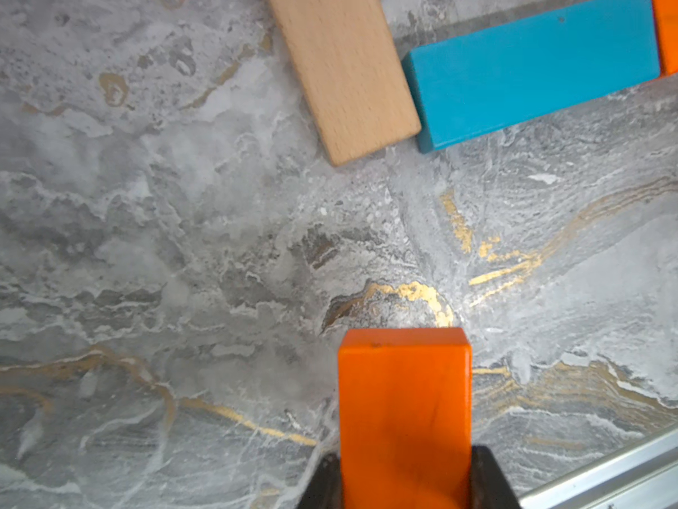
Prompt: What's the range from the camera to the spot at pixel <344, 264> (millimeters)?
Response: Roughly 166 millimeters.

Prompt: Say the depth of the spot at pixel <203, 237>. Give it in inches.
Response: Roughly 6.5 inches.

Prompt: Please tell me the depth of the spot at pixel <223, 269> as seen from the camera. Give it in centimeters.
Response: Roughly 16.7 centimeters.

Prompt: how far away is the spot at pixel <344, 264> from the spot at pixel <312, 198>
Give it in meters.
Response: Roughly 0.029 meters.

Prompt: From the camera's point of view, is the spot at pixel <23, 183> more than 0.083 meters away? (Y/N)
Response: Y.

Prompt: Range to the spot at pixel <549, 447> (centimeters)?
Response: Roughly 17.9 centimeters.

